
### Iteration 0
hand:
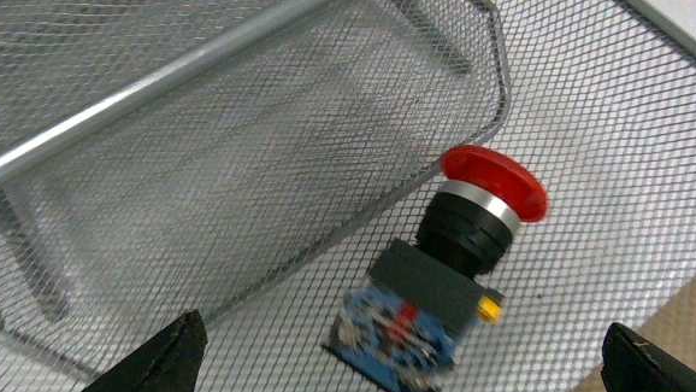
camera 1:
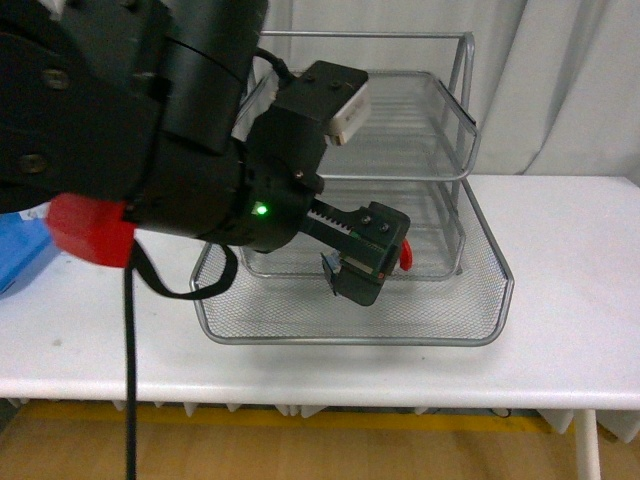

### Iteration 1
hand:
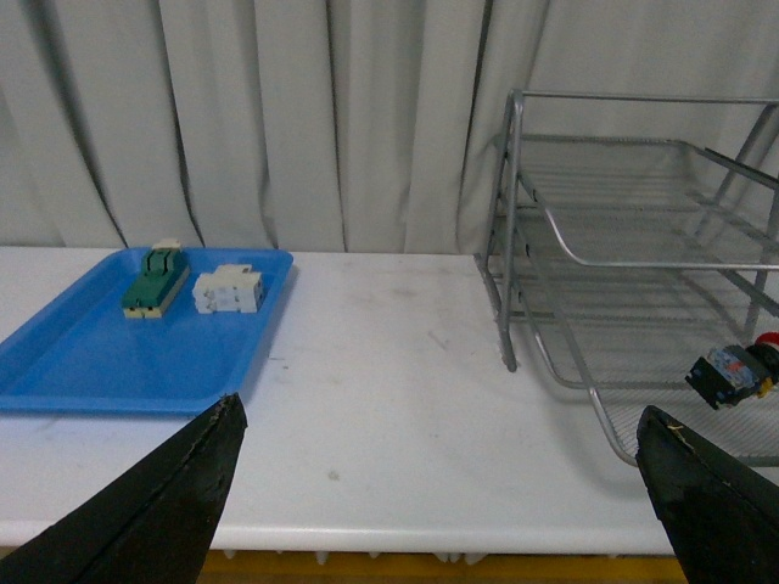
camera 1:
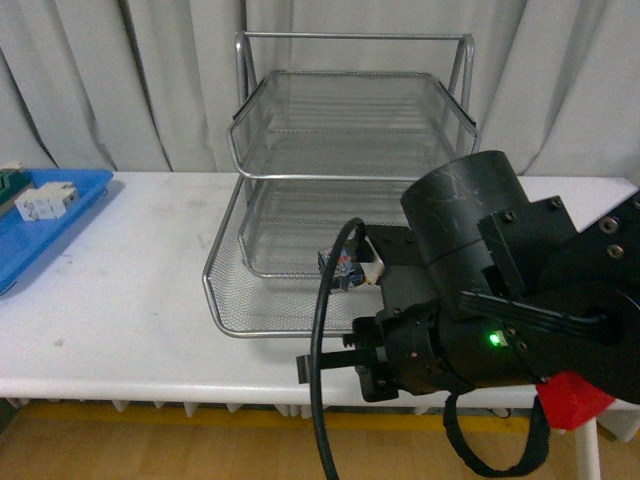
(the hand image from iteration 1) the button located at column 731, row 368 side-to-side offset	Right by 22.2 cm
